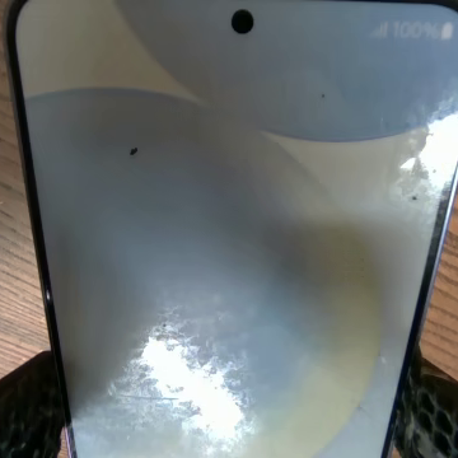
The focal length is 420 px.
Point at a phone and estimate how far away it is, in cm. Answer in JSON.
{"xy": [244, 127], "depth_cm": 6.6}
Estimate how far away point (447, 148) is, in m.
0.07
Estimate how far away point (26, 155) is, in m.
0.07
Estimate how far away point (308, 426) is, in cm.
8.7
